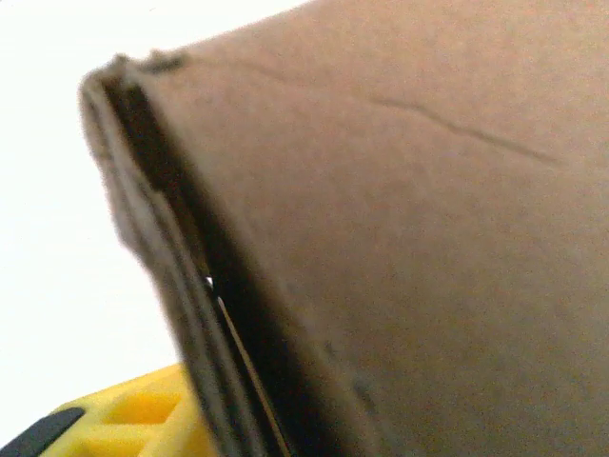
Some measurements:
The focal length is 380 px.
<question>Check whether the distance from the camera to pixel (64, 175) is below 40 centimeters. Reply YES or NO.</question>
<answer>YES.</answer>
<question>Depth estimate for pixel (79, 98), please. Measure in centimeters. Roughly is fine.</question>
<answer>22</answer>
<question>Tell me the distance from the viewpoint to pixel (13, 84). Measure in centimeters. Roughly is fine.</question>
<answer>22</answer>
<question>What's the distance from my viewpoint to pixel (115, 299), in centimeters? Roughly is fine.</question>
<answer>17</answer>
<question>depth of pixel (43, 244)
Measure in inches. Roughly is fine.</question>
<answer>7</answer>
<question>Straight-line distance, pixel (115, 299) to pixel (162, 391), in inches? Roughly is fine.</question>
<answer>4</answer>
